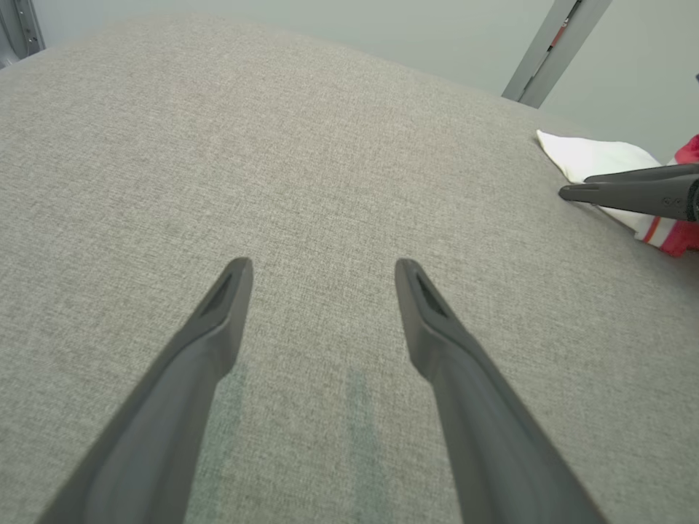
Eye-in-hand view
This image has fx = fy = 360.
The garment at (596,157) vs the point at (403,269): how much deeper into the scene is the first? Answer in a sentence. Relative to the camera, the garment at (596,157) is deeper than the point at (403,269) by 0.210 m.
